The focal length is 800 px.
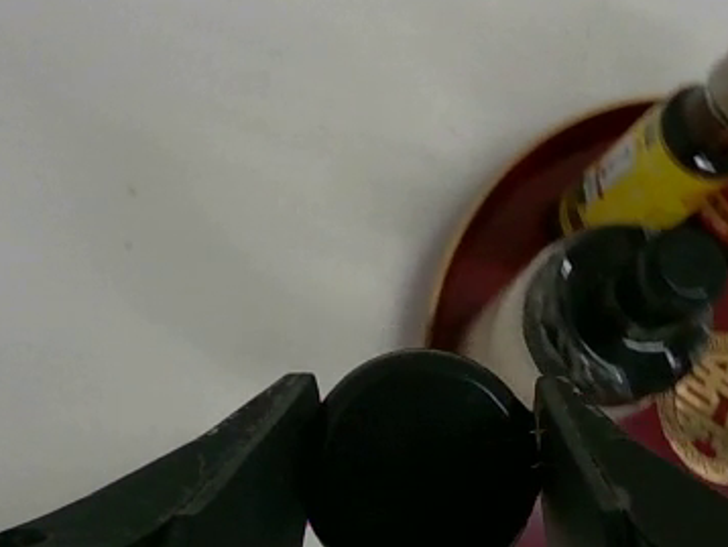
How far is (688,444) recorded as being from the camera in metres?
0.343

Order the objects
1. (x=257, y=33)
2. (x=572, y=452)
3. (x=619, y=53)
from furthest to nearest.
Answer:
(x=619, y=53) → (x=257, y=33) → (x=572, y=452)

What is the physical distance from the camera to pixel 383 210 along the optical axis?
359 mm

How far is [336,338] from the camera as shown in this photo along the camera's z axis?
1.106 ft

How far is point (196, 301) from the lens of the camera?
33.3 cm

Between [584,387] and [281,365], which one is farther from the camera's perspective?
[281,365]

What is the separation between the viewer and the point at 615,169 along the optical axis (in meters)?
0.301

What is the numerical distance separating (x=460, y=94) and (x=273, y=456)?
0.298 metres

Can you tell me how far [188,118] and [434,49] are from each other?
12.2 cm

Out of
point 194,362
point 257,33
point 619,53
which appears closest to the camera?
point 194,362

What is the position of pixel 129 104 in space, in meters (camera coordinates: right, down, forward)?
(-0.100, -0.072, 0.355)

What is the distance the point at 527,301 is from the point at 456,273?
9.3 centimetres

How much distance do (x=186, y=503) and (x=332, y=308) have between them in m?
0.254

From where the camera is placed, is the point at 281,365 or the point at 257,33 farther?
the point at 257,33

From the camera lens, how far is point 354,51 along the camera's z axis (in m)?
0.382

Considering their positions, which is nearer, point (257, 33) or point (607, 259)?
point (607, 259)

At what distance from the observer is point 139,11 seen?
370 mm

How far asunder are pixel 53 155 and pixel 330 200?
0.115 meters

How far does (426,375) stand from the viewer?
0.435ft

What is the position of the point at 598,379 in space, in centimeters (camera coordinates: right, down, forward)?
(7.0, 3.2, 23.0)

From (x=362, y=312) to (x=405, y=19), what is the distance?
0.495ft

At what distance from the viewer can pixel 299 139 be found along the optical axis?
36.3 cm

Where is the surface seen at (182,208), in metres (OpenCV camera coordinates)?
(-0.075, -0.027, 0.344)
